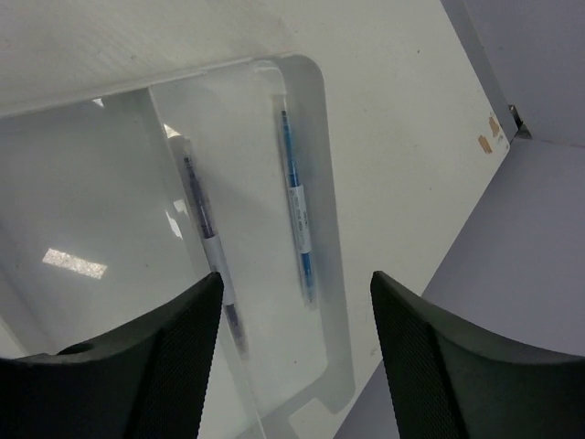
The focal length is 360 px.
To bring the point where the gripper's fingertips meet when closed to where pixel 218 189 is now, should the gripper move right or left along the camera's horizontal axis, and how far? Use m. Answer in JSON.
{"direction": "left", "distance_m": 0.043}

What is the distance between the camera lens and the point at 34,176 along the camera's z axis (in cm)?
14.7

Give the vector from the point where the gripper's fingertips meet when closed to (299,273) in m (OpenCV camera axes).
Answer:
(0.001, 0.016, 0.103)

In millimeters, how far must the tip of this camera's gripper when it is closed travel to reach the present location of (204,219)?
72

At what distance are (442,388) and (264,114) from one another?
160 mm

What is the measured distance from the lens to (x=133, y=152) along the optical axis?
0.540 feet

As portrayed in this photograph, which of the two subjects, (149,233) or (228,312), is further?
(228,312)

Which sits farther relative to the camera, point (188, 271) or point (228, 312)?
point (228, 312)

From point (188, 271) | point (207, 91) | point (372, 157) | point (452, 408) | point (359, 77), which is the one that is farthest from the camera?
point (372, 157)

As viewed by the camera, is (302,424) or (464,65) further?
(302,424)

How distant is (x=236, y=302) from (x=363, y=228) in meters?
0.112

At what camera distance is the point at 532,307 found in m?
0.339

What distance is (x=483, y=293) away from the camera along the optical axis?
37.1cm

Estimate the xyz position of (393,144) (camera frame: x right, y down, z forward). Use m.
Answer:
(0.069, -0.060, 0.264)

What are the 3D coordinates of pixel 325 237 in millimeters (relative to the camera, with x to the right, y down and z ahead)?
(16, 8, 227)

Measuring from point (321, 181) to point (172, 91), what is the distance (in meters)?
0.090

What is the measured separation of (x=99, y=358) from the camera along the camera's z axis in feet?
0.202

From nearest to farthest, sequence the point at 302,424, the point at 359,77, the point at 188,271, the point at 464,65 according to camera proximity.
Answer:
the point at 188,271 < the point at 359,77 < the point at 464,65 < the point at 302,424

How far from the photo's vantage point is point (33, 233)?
6.04 inches

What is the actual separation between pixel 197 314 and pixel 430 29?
24.3 cm

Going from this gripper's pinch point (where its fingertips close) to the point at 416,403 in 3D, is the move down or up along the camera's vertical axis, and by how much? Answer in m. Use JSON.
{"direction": "down", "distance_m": 0.028}

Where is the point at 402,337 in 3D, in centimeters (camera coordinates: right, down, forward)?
(3.0, 3.2, 10.3)

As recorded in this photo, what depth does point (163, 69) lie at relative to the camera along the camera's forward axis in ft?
0.526

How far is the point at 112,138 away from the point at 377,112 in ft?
0.545

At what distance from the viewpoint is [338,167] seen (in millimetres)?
242

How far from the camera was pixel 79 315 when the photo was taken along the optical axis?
0.579ft

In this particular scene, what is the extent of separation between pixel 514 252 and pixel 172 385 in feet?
1.236
